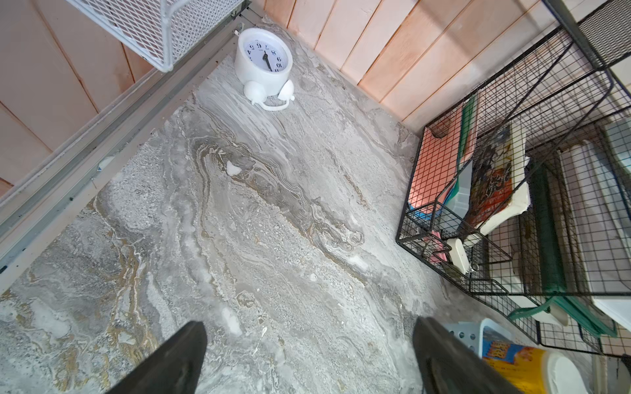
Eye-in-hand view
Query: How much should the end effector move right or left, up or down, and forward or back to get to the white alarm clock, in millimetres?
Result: Left 72 millimetres, up 116 millimetres, forward 345 millimetres.
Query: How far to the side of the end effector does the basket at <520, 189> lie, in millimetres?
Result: Right 329 millimetres.
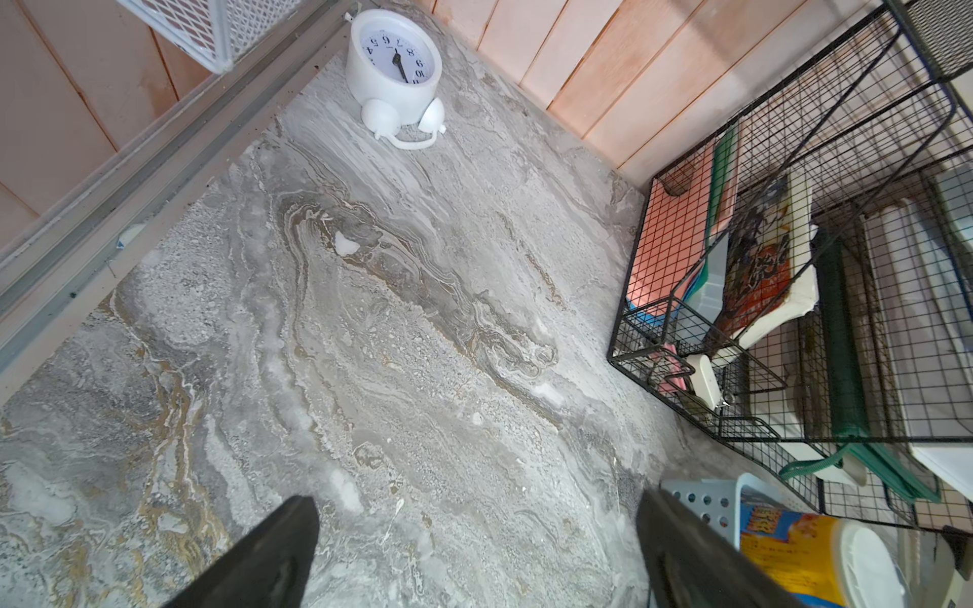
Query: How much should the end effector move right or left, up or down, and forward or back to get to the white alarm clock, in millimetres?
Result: Left 80 millimetres, up 133 millimetres, forward 325 millimetres.
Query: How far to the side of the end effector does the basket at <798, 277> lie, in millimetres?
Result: Right 318 millimetres.
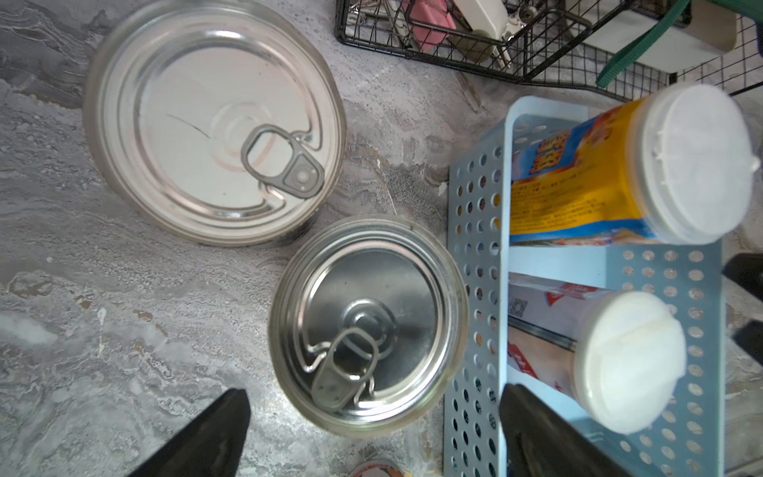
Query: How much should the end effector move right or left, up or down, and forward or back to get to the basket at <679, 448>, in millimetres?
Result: Right 261 millimetres, down 160 millimetres, forward 67 millimetres.
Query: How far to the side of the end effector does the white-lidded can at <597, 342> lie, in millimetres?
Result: Right 104 millimetres.
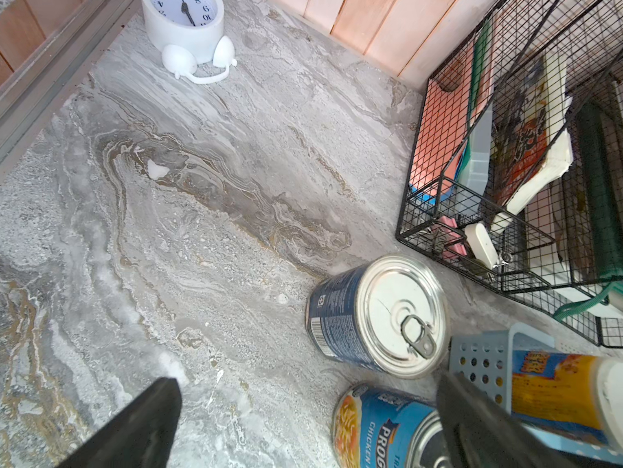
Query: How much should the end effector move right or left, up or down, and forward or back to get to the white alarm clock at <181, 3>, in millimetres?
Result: Left 145 millimetres, up 162 millimetres, forward 325 millimetres.
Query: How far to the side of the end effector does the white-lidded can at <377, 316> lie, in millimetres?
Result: Right 50 millimetres.
